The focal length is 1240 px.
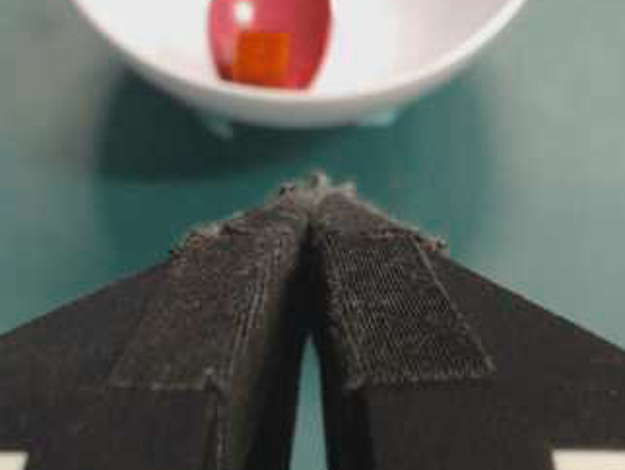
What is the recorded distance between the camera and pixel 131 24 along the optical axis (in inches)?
13.45

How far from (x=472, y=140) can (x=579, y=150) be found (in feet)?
0.10

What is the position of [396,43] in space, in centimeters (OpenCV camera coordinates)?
(2.5, -5.6, 36.1)

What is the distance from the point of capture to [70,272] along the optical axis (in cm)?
33.2

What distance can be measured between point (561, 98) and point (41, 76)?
0.15 meters

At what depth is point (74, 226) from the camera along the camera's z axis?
339 mm

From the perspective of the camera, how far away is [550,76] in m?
0.37

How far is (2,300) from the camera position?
0.33 m

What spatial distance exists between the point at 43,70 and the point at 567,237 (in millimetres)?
160

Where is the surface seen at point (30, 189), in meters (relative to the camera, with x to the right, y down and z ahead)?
(-0.079, -0.013, 0.345)

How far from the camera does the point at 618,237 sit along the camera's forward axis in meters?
0.34

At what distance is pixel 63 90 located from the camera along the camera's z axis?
36.2 cm

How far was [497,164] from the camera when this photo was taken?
35.1 centimetres

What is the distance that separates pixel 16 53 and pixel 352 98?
124 mm

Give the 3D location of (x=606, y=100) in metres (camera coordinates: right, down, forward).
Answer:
(0.087, -0.040, 0.363)

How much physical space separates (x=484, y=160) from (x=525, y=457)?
0.913 feet

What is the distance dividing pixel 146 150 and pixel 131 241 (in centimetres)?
3.0

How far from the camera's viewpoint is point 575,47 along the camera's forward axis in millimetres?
372
